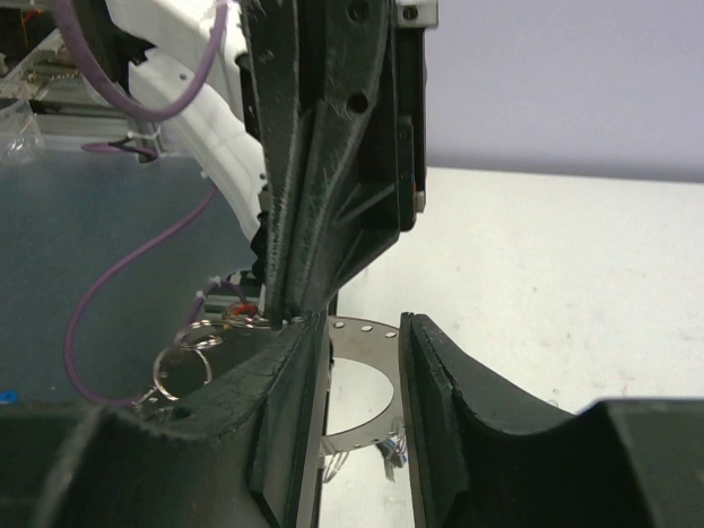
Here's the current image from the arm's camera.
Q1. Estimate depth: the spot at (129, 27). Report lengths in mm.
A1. 411

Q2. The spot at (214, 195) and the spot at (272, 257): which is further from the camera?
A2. spot at (214, 195)

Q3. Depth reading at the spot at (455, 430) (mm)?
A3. 72

